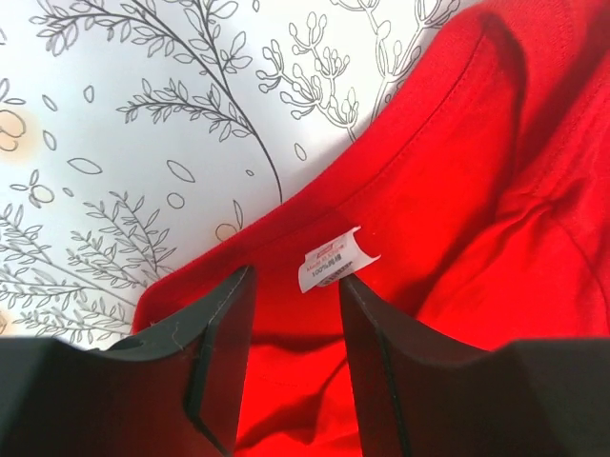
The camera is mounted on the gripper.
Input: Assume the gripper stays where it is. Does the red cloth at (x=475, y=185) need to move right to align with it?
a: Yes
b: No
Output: b
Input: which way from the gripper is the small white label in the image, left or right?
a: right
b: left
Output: a
